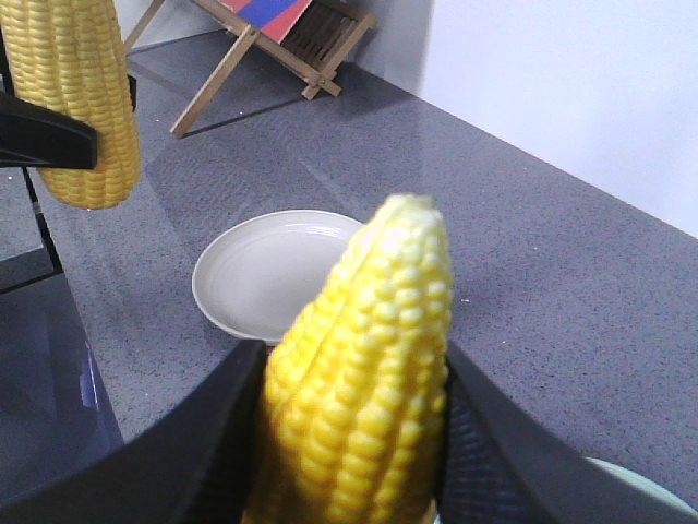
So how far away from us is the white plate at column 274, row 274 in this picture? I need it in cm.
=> In this image, the depth of the white plate at column 274, row 274 is roughly 58.9 centimetres.
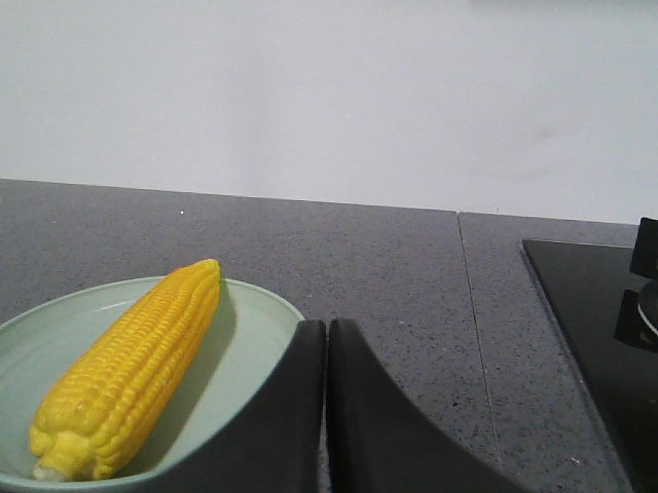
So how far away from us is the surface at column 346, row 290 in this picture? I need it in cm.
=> In this image, the depth of the surface at column 346, row 290 is roughly 41.4 centimetres.
